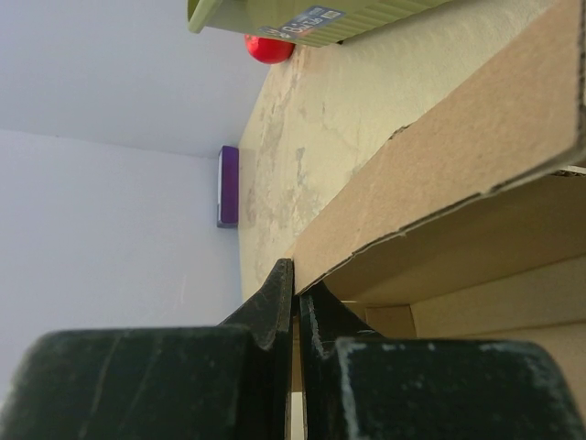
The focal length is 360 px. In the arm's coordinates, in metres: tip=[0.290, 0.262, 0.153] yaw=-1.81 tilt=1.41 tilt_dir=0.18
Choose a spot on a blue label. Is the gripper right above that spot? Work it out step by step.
Blue label: pixel (316, 17)
Spot straight below the gripper: (458, 276)
Offset right in the picture ~ -0.081 m
Offset up in the picture ~ 0.217 m
Picture right, in the arm's axes = (cos(yaw), sin(yaw)) = (cos(-1.81), sin(-1.81)) = (-0.237, -0.972)
Picture up, in the arm's axes = (-sin(yaw), cos(yaw)) = (0.972, -0.237)
Move = offset right * picture right + offset up * picture up = -0.081 * (-0.237, -0.972) + 0.217 * (0.972, -0.237) = (0.230, 0.027) m
New position = tip + move = (0.290, 0.262) + (0.230, 0.027) = (0.520, 0.289) m
Distance to move = sqrt(0.230**2 + 0.027**2) = 0.232 m
Lined up (within 0.02 m)? 0.232 >= 0.02, so no
